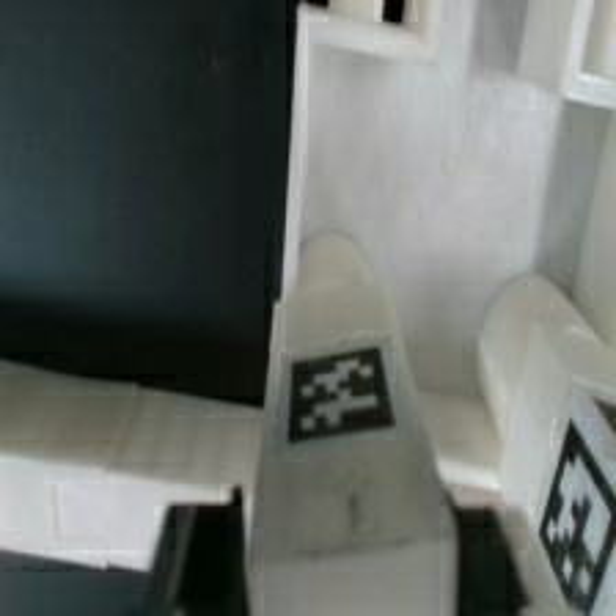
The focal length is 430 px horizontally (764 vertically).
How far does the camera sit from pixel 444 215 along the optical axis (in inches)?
5.64

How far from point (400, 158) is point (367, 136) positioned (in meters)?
0.011

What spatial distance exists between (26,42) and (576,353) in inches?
6.59

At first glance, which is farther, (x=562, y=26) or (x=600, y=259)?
(x=600, y=259)

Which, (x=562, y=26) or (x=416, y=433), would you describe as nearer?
(x=416, y=433)

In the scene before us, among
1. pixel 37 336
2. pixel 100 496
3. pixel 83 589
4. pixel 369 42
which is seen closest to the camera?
pixel 369 42

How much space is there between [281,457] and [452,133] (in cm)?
9.3

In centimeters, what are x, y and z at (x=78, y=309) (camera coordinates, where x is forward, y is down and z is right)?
(15.2, 0.1, -8.1)

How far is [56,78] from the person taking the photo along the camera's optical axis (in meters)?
0.135

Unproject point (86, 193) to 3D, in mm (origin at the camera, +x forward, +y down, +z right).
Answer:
(143, -20, -74)

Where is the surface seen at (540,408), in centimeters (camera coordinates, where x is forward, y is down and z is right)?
(11.6, 1.6, 6.1)

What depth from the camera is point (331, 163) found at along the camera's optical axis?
139 mm

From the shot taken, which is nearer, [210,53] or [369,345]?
[369,345]

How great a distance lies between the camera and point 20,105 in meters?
0.137

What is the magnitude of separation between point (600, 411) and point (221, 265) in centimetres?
11.1

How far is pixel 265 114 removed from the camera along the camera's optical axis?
0.453 feet

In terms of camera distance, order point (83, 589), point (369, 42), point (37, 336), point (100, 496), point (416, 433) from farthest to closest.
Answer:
point (83, 589) → point (37, 336) → point (100, 496) → point (369, 42) → point (416, 433)

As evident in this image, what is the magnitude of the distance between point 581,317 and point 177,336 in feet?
0.432

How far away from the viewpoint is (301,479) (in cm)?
6.9

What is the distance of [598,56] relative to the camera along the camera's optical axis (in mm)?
119

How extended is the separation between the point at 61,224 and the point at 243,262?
6.0 centimetres

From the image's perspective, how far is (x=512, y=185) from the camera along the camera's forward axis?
0.141m

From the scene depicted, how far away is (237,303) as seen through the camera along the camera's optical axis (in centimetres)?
15.2
